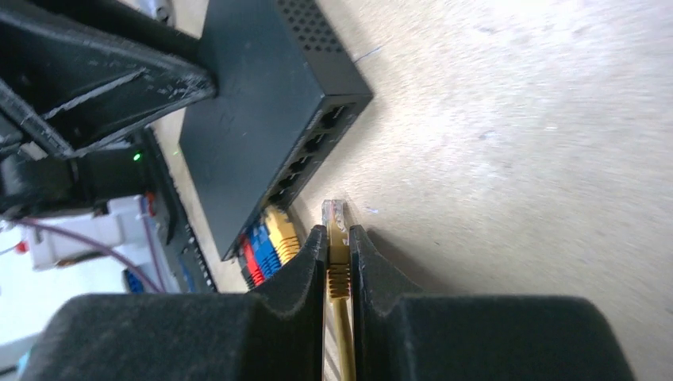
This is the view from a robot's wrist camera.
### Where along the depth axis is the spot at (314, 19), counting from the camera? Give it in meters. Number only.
0.137

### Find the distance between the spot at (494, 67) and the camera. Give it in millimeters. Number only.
96

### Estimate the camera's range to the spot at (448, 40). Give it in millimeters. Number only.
105

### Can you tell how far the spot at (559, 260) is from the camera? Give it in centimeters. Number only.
9.2

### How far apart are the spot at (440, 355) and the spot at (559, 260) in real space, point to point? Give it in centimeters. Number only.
7.5

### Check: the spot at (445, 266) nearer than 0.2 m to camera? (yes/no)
yes

